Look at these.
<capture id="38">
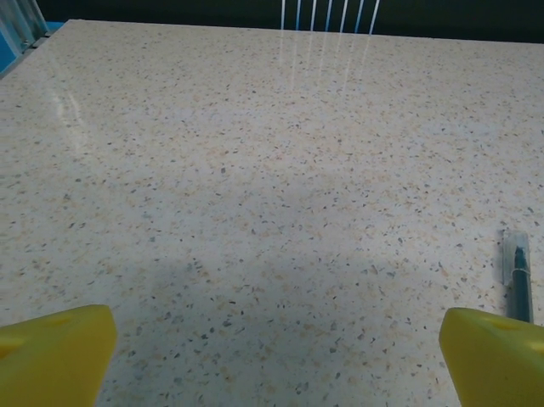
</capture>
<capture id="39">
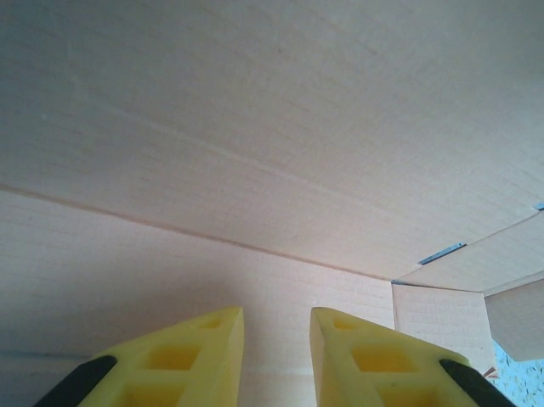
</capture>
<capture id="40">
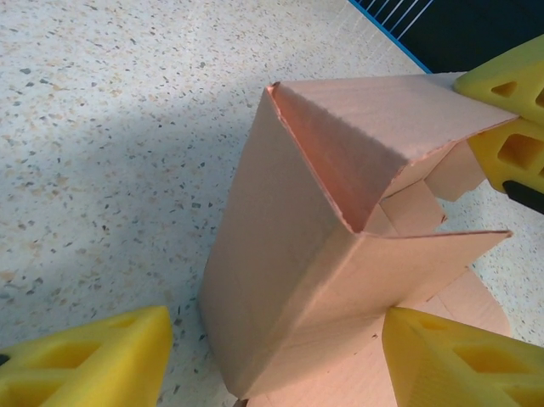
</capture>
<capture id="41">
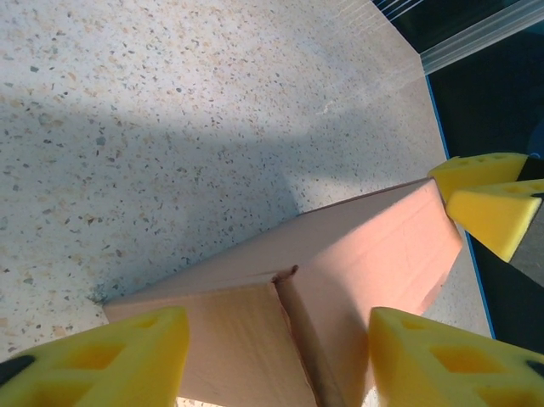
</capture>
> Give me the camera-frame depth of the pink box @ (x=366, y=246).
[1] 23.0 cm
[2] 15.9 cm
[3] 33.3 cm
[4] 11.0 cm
[4] 11.0 cm
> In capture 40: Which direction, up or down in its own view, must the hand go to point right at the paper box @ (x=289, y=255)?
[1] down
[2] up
[2] up
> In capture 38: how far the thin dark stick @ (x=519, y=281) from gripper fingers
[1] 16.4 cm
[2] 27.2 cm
[1] 16.4 cm
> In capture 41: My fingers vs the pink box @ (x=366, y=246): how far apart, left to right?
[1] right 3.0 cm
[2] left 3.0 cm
[1] right 3.0 cm
